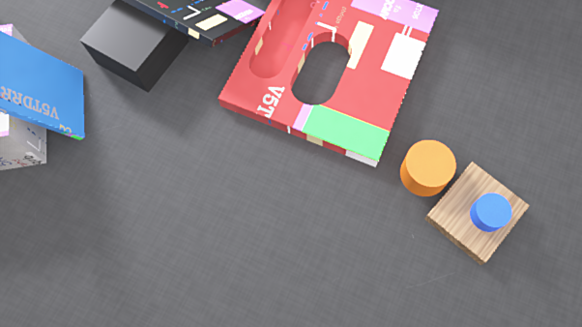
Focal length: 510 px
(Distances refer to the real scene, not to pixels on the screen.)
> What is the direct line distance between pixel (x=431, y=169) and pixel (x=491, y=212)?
approx. 55 millimetres
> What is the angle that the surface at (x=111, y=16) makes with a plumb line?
approx. 90°
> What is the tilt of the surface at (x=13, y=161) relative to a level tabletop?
approx. 90°
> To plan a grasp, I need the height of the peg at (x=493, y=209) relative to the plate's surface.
approx. 16 millimetres
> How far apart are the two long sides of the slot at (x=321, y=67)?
approx. 40 millimetres
